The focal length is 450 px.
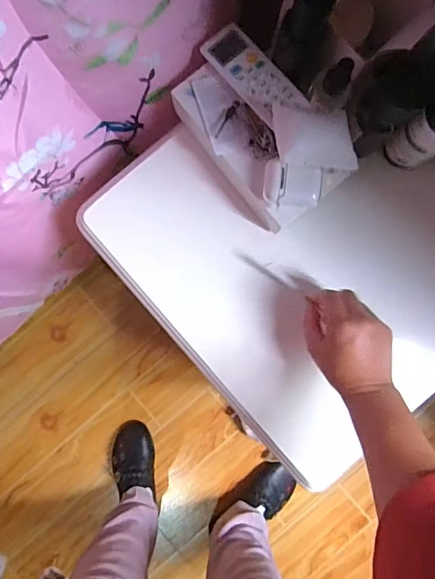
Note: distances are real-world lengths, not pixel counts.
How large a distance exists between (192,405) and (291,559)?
41.1 cm

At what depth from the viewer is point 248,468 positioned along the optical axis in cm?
102.1

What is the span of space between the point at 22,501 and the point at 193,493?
381mm

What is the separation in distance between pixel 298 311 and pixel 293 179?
0.155 meters

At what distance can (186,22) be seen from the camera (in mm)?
418

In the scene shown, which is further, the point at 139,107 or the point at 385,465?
the point at 139,107

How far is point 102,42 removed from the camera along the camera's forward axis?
36.9 centimetres

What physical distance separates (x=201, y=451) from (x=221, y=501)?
0.121 metres

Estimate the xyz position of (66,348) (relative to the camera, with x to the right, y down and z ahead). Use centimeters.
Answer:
(-33.7, 13.2, 101.5)

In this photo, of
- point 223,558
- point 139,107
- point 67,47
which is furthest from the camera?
point 223,558

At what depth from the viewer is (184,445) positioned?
1.031 meters

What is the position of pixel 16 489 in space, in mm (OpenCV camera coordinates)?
(-448, 446, 1017)

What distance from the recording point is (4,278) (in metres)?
0.667

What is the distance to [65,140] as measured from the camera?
0.466m

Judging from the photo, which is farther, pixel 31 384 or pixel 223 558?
pixel 31 384

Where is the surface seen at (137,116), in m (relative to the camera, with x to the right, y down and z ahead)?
(-0.095, -0.206, 0.538)

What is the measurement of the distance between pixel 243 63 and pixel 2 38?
236mm

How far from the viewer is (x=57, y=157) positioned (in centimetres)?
48.0

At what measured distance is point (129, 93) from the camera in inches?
18.99

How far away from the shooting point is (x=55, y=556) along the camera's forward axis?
1.018 metres

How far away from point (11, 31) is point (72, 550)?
1056mm

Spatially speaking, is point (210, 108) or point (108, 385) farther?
point (108, 385)

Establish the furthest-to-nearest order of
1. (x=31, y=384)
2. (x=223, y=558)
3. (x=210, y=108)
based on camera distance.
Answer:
(x=31, y=384) > (x=223, y=558) > (x=210, y=108)
